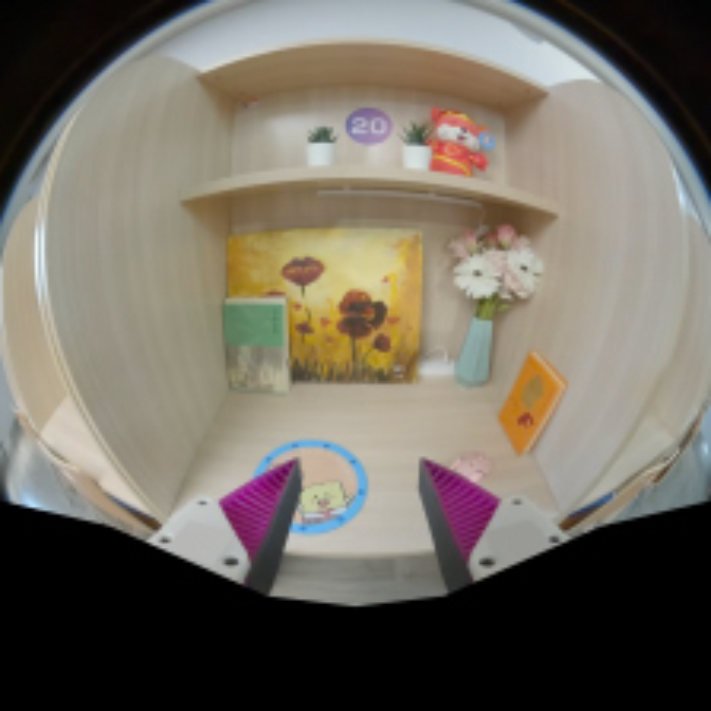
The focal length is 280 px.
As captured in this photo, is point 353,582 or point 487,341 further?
point 353,582

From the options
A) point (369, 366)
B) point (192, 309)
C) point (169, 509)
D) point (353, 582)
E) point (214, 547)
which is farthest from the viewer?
point (353, 582)

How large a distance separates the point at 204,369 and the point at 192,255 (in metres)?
0.257

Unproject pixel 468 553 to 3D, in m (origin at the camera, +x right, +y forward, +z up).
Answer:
(0.036, 0.066, -0.065)

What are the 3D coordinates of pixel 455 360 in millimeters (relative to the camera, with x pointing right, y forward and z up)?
(303, 811, -17)

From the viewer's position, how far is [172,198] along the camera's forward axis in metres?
0.353

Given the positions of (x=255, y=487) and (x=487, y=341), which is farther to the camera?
(x=487, y=341)

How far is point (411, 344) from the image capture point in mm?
699

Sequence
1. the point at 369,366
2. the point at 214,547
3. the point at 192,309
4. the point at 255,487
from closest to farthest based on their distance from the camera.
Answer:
1. the point at 214,547
2. the point at 255,487
3. the point at 192,309
4. the point at 369,366

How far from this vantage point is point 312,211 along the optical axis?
63.3 cm

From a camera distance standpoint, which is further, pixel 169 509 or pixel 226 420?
pixel 226 420

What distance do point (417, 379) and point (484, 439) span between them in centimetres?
26.5

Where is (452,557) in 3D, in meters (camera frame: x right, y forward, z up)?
(0.034, 0.073, -0.071)

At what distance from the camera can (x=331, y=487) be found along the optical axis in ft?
1.520

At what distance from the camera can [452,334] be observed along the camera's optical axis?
791 mm

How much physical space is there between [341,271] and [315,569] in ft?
3.848

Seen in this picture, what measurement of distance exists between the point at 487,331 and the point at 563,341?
0.737ft

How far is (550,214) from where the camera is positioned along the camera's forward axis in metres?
0.392

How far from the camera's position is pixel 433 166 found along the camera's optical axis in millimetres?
489

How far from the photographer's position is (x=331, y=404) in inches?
26.51

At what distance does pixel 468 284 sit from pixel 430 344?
27.9 cm

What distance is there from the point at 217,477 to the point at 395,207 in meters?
0.735

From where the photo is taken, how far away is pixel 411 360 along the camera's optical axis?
712 mm
